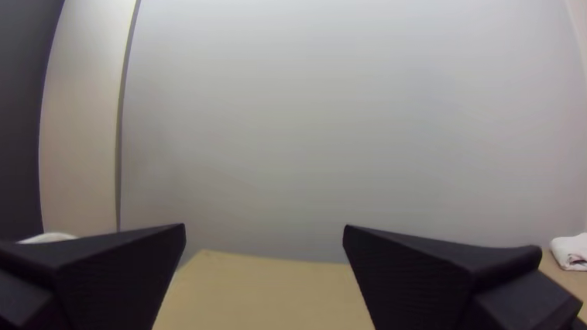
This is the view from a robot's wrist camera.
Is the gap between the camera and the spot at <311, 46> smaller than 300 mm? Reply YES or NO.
NO
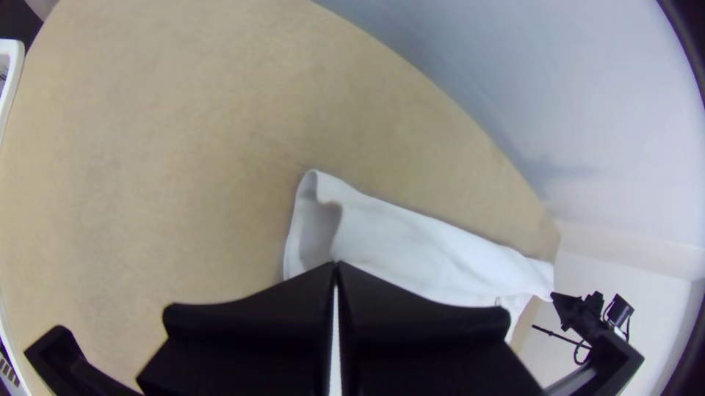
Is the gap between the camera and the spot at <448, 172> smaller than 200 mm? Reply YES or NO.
NO
